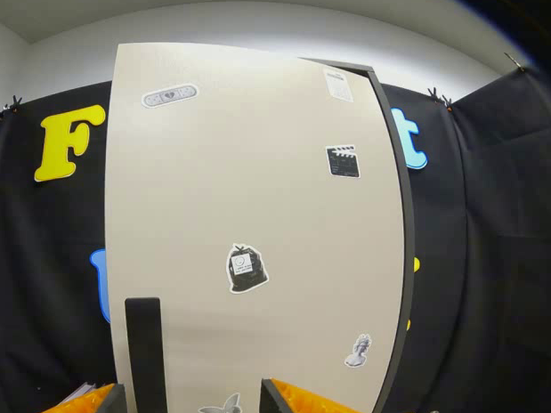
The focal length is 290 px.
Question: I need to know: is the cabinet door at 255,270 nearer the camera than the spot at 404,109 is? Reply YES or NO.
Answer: YES.

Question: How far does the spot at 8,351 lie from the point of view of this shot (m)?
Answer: 0.525 meters.

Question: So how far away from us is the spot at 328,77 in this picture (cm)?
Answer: 35.3 centimeters.

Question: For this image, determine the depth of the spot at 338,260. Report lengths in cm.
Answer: 29.7 centimeters.

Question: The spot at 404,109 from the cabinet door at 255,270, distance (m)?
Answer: 1.043 meters.

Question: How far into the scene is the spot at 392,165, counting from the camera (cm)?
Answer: 35.3 centimeters.

